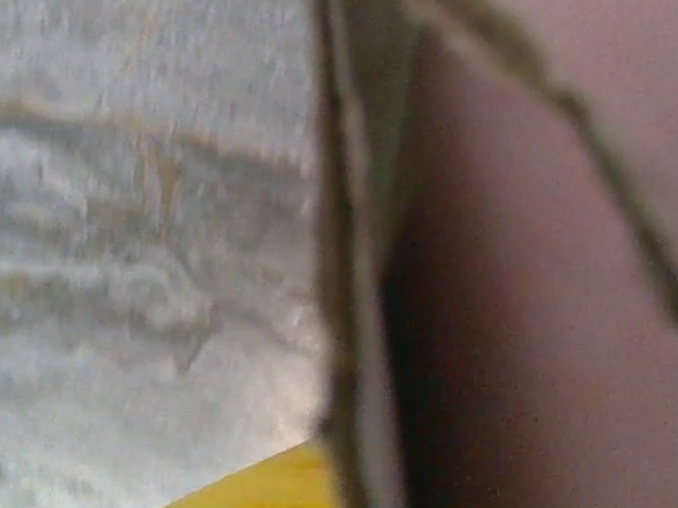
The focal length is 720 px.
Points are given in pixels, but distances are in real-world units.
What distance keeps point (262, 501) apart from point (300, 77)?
15.1 cm

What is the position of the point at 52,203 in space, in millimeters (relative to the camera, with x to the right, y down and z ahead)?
(-78, -14, 199)

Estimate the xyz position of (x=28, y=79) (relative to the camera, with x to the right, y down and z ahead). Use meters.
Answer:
(-0.083, -0.047, 0.193)

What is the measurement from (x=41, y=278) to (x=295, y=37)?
0.098 metres

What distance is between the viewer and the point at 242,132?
8.11 inches

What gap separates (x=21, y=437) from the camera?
208 mm

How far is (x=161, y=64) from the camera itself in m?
0.199

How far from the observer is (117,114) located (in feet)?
0.652

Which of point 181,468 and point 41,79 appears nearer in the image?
point 41,79

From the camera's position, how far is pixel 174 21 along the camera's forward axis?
19.8 cm

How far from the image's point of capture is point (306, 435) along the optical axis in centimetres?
22.4

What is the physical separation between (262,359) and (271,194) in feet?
0.161

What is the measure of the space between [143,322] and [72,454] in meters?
0.042

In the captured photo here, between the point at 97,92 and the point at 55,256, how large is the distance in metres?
0.047

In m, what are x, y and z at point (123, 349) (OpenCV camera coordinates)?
(-0.061, 0.027, 0.209)

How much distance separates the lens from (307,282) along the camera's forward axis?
216 mm

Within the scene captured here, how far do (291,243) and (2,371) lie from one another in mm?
86

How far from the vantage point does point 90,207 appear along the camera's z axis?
0.201m

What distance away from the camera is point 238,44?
0.202m

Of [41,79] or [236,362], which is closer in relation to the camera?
[41,79]
